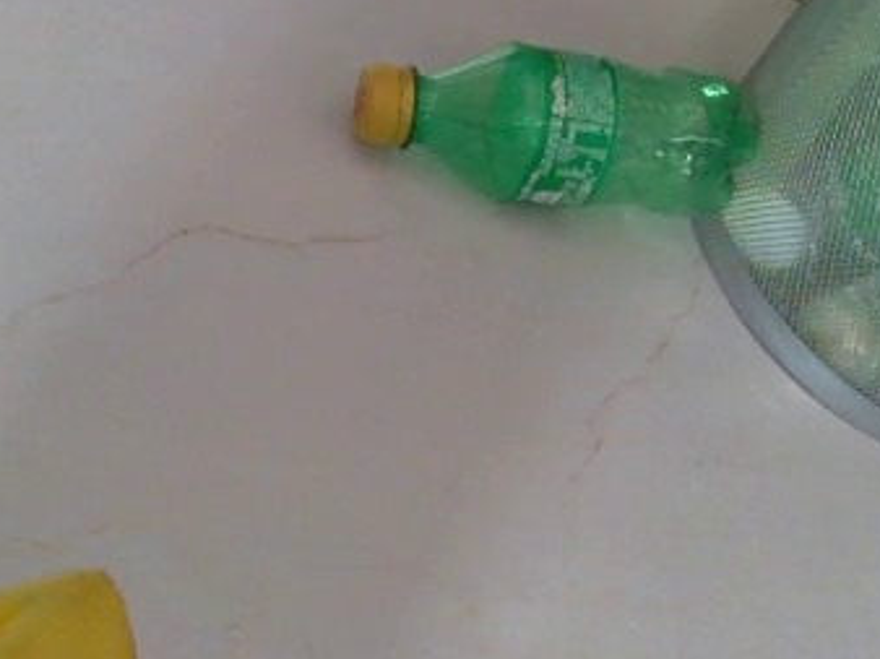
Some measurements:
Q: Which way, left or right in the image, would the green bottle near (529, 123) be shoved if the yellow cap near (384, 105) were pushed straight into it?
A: Right.
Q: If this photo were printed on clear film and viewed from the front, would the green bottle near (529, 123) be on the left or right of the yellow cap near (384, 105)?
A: Right.
